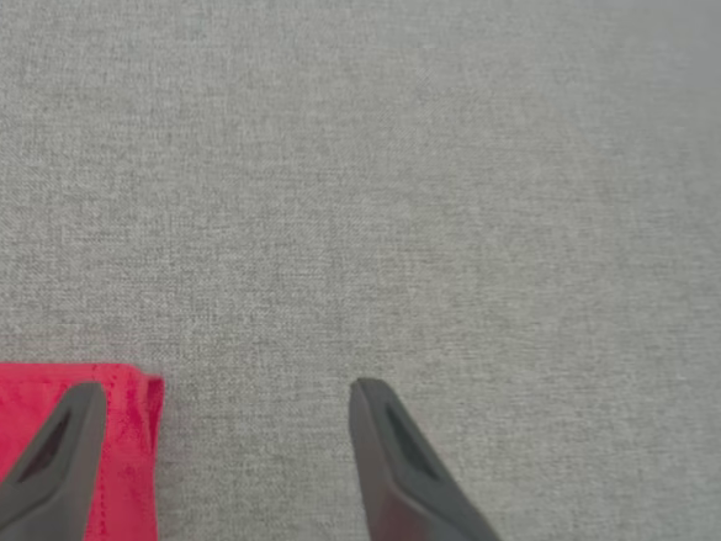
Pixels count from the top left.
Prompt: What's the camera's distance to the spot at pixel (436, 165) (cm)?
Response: About 19.9 cm from the camera.

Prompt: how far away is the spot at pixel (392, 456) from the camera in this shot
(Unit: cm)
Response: It's roughly 8.9 cm from the lens.

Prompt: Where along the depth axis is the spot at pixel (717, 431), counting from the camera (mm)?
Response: 197 mm from the camera.

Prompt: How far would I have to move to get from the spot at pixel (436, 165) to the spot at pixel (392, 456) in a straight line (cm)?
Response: roughly 12.5 cm

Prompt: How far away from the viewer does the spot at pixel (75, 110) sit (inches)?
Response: Roughly 6.6 in from the viewpoint.

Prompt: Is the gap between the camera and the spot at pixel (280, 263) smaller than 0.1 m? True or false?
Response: False.

